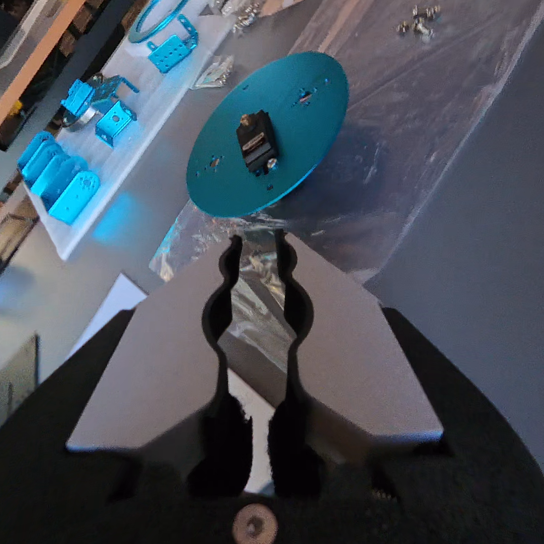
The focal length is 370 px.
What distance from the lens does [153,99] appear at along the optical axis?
0.409m

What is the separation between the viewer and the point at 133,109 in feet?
1.398

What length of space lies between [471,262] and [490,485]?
120mm

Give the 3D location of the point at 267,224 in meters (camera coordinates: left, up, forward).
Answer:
(0.003, 0.030, 0.238)

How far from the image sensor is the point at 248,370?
0.202m

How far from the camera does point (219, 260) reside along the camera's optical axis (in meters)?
0.114

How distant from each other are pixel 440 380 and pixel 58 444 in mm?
74

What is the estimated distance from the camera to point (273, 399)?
0.613 feet

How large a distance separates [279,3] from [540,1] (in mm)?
221

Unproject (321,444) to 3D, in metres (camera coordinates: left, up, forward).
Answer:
(-0.009, -0.033, 0.072)

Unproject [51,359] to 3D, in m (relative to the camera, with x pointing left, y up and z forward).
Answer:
(0.194, -0.077, 0.318)

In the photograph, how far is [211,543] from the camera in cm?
4.8

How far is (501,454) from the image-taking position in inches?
2.50

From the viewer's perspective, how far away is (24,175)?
0.497m

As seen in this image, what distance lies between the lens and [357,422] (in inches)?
2.67
